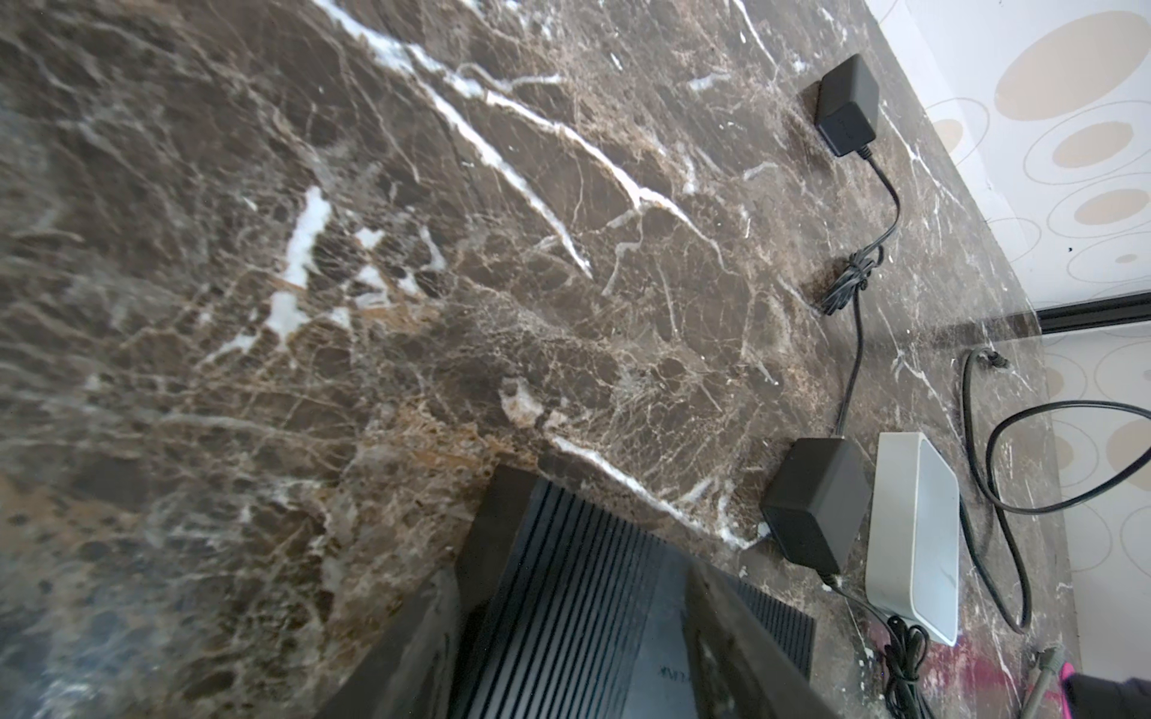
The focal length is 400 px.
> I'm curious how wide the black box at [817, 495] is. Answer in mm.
44
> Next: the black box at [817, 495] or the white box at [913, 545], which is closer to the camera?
black box
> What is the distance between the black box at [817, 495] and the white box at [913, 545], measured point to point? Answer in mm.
110
